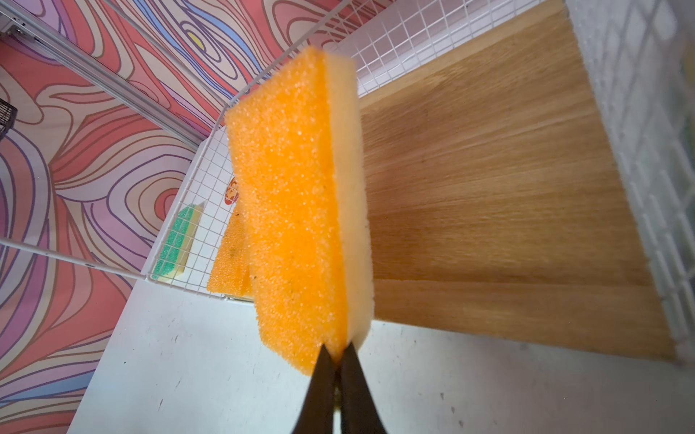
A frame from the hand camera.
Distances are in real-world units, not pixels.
**Next, the distance between the spot at (464, 77) and the spot at (106, 280). Roughly is fine.**
733 millimeters

**Looking at this photo, what's the depth of the spot at (441, 270)? Roughly is fine.**
129 millimeters

**Which is closer: the spot at (247, 330), the spot at (460, 101)?**
The spot at (460, 101)

**Distance of the spot at (344, 309) from the lens? Roughly is fine.**
80 millimeters

**Out of the spot at (528, 204) and the spot at (464, 77), which one is the farther away?**
The spot at (464, 77)

**Where along the depth axis is the spot at (106, 280), counting from the camera? Roughly is fine.**
538 millimeters

